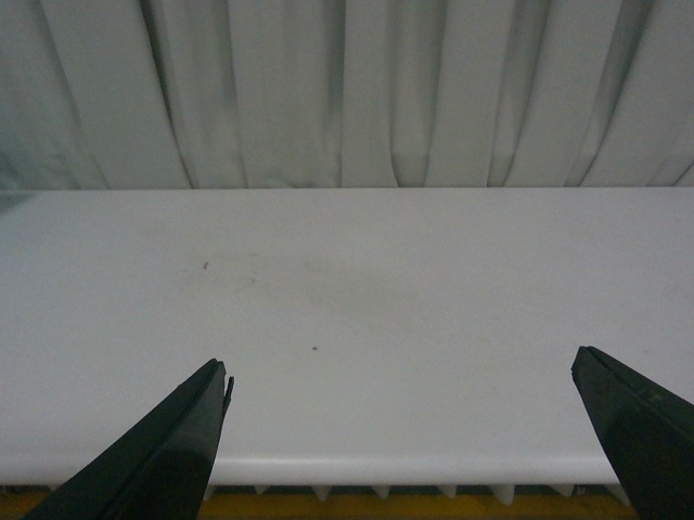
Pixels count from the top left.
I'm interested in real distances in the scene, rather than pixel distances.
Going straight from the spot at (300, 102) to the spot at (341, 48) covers 8.8 cm.
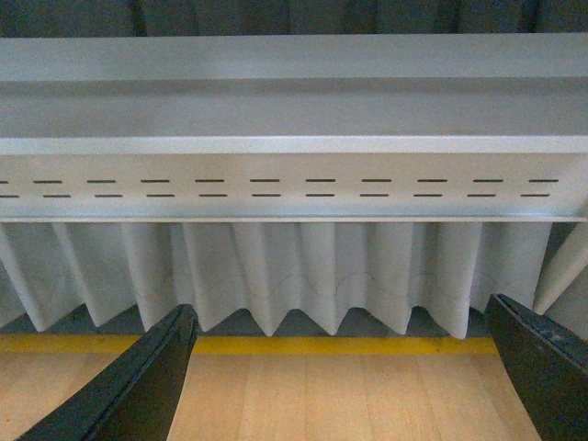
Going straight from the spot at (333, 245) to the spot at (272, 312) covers 20.8 cm.
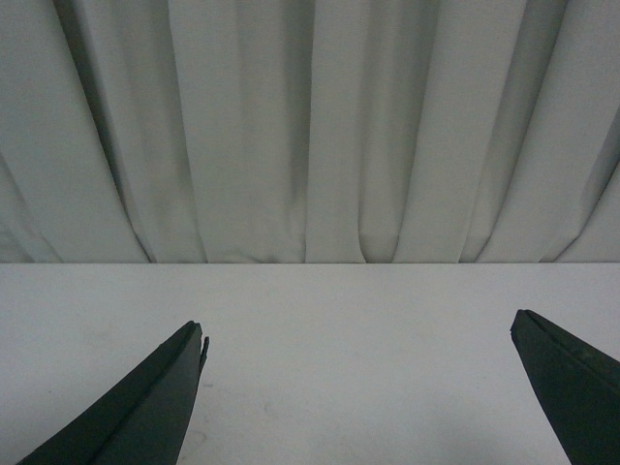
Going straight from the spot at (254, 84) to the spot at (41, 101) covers 23.4 cm.
